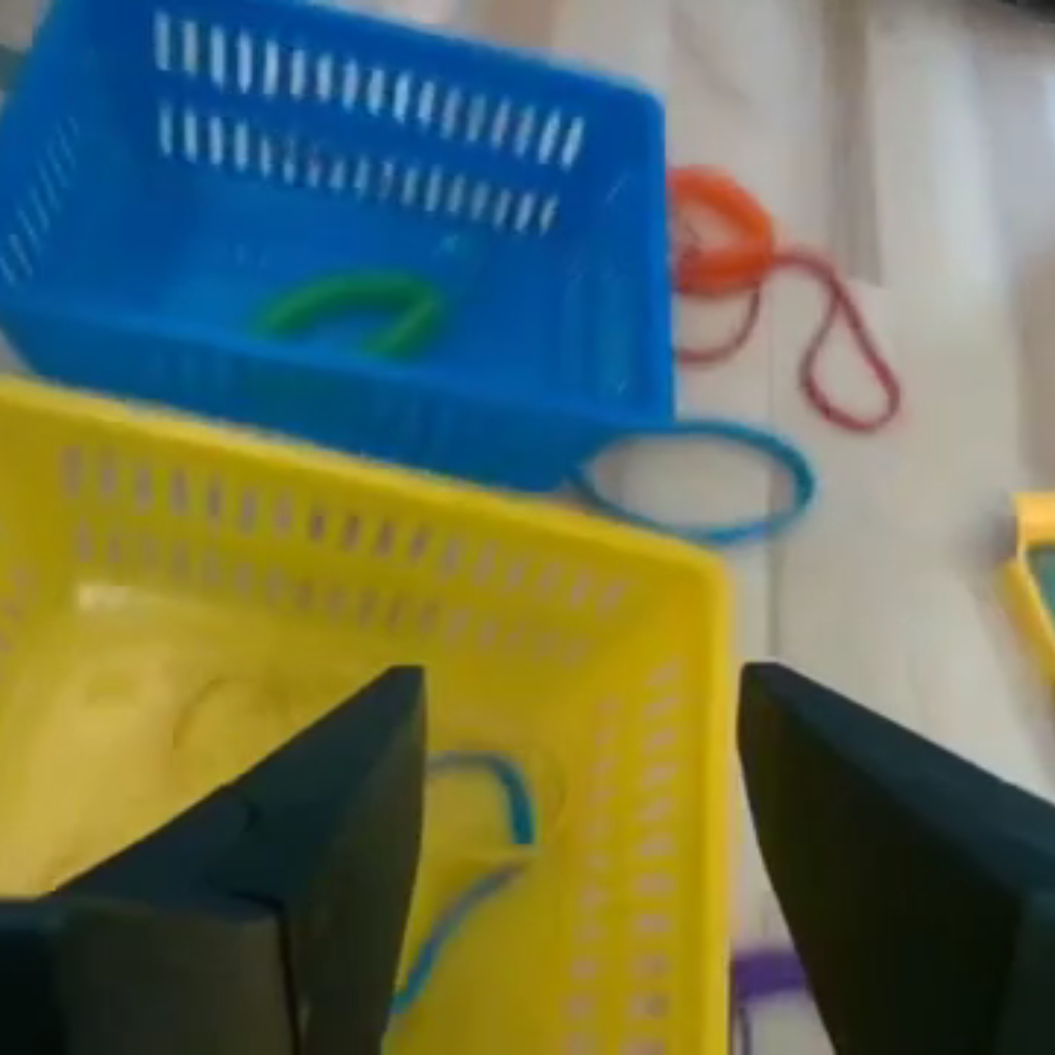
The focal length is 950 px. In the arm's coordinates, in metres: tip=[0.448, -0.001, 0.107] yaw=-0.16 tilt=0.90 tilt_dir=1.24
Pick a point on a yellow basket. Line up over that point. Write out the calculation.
Yellow basket: pixel (139, 584)
Going straight down, the gripper lands at: (446, 882)
Offset right in the image ≈ -0.074 m
Offset up in the image ≈ 0.060 m
Image right, in the arm's axes = (cos(yaw), sin(yaw)) = (cos(-0.16), sin(-0.16)) = (0.987, -0.159)
Image up, in the arm's axes = (-sin(yaw), cos(yaw)) = (0.159, 0.987)
Move = offset right * image right + offset up * image up = -0.074 * (0.987, -0.159) + 0.060 * (0.159, 0.987) = (-0.063, 0.071) m
Goal = tip + move = (0.448, -0.001) + (-0.063, 0.071) = (0.385, 0.070) m
Distance to move = sqrt((-0.063)^2 + 0.071^2) = 0.095 m
Lined up before the move (within 0.02 m)? 0.095 >= 0.02, so no
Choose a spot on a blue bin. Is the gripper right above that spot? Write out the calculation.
Blue bin: pixel (244, 147)
Going straight down, the gripper lands at: (446, 882)
Offset right in the image ≈ -0.069 m
Offset up in the image ≈ 0.191 m
Image right, in the arm's axes = (cos(yaw), sin(yaw)) = (cos(-0.16), sin(-0.16)) = (0.987, -0.159)
Image up, in the arm's axes = (-sin(yaw), cos(yaw)) = (0.159, 0.987)
Move = offset right * image right + offset up * image up = -0.069 * (0.987, -0.159) + 0.191 * (0.159, 0.987) = (-0.038, 0.199) m
Goal = tip + move = (0.448, -0.001) + (-0.038, 0.199) = (0.410, 0.198) m
Distance to move = sqrt((-0.038)^2 + 0.199^2) = 0.203 m
Lined up (within 0.02 m)? 0.203 >= 0.02, so no
